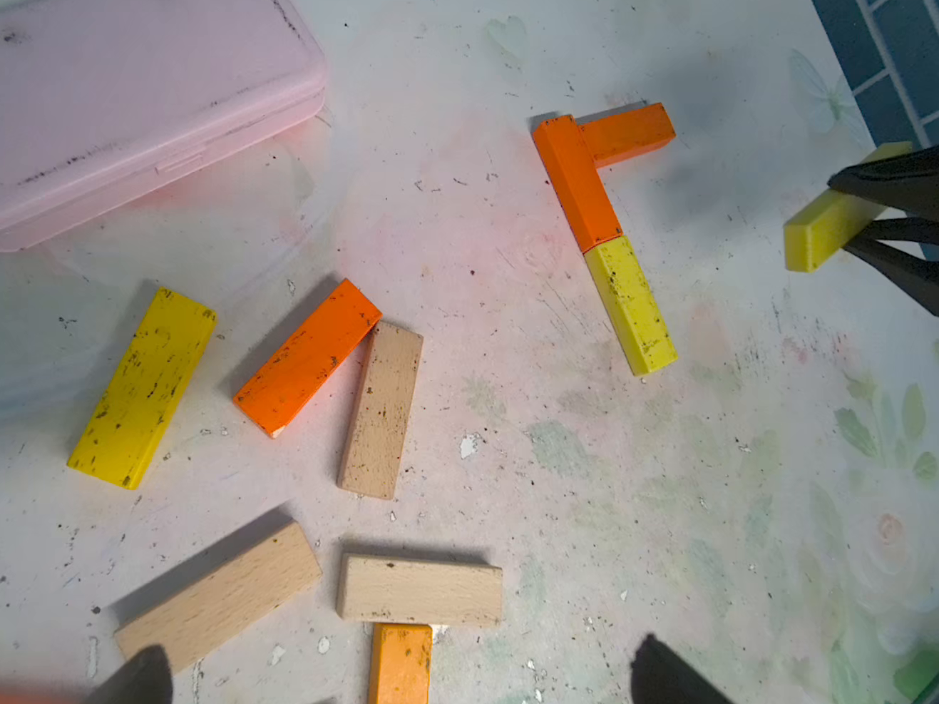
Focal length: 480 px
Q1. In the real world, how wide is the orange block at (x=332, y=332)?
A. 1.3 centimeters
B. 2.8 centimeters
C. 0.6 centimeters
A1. B. 2.8 centimeters

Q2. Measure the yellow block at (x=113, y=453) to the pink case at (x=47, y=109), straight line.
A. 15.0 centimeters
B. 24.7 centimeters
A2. A. 15.0 centimeters

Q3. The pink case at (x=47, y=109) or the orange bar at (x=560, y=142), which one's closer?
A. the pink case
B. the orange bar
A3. A. the pink case

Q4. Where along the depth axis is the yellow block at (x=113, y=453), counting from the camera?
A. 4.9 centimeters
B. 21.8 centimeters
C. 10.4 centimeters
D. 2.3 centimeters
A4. B. 21.8 centimeters

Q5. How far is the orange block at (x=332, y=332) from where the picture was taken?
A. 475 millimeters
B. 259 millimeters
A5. B. 259 millimeters

